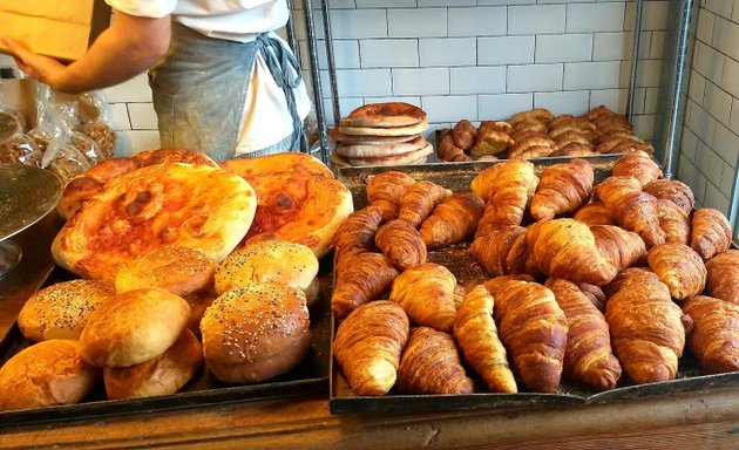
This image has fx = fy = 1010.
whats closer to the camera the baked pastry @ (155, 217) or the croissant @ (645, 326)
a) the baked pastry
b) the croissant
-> b)
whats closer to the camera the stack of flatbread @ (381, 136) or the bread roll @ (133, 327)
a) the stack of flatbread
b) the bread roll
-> b)
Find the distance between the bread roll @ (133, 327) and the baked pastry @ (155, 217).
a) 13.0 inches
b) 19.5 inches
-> a)
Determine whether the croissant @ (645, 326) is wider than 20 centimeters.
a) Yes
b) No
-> b)
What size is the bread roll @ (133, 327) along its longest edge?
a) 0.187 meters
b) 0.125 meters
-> b)
